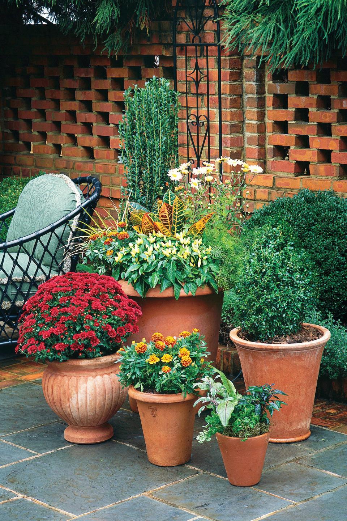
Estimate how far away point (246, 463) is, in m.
5.16
